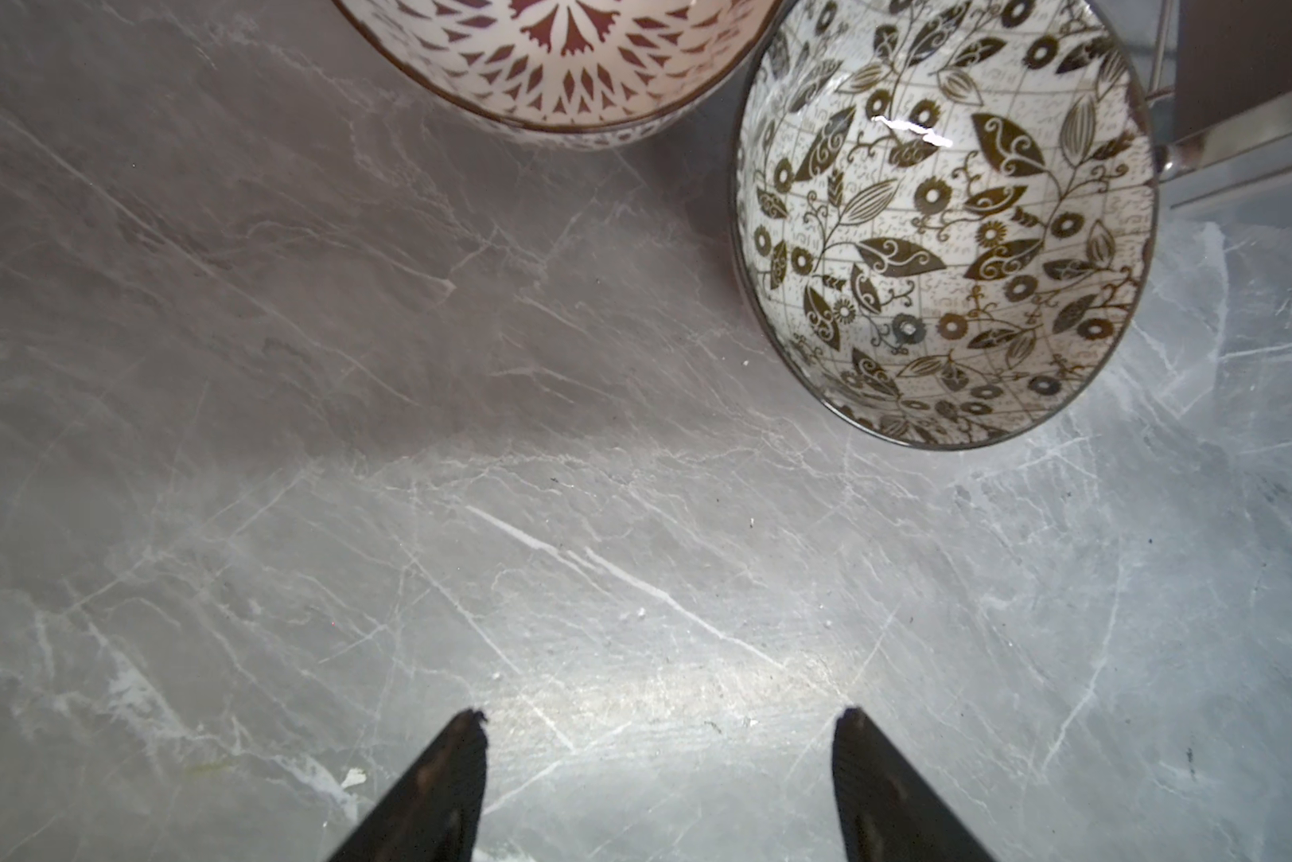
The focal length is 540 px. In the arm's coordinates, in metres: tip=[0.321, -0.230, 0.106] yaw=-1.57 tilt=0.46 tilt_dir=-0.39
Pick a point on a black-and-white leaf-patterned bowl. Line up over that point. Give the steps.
Black-and-white leaf-patterned bowl: pixel (941, 216)
Spot straight below the gripper: (615, 583)
Error right in the picture ≈ 0.109 m
Error up in the picture ≈ 0.116 m
Picture right, in the arm's axes = (cos(yaw), sin(yaw)) = (cos(-1.57), sin(-1.57)) = (0.001, -1.000)
Picture up, in the arm's axes = (-sin(yaw), cos(yaw)) = (1.000, 0.001)
Move = error right · picture right + error up · picture up = 0.109 · (0.001, -1.000) + 0.116 · (1.000, 0.001) = (0.116, -0.109) m
Goal = tip + move = (0.321, -0.230) + (0.116, -0.109) = (0.437, -0.339) m
Length of the move = √(0.116² + (-0.109)²) = 0.159 m
Already lined up (within 0.02 m)? 0.159 ≥ 0.02, so no
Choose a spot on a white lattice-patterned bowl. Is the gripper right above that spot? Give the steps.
White lattice-patterned bowl: pixel (554, 42)
Spot straight below the gripper: (615, 583)
Error right in the picture ≈ -0.017 m
Error up in the picture ≈ 0.156 m
Picture right, in the arm's axes = (cos(yaw), sin(yaw)) = (cos(-1.57), sin(-1.57)) = (0.001, -1.000)
Picture up, in the arm's axes = (-sin(yaw), cos(yaw)) = (1.000, 0.001)
Move = error right · picture right + error up · picture up = -0.017 · (0.001, -1.000) + 0.156 · (1.000, 0.001) = (0.156, 0.017) m
Goal = tip + move = (0.321, -0.230) + (0.156, 0.017) = (0.477, -0.213) m
Length of the move = √(0.156² + 0.017²) = 0.157 m
Lined up (within 0.02 m)? 0.157 ≥ 0.02, so no
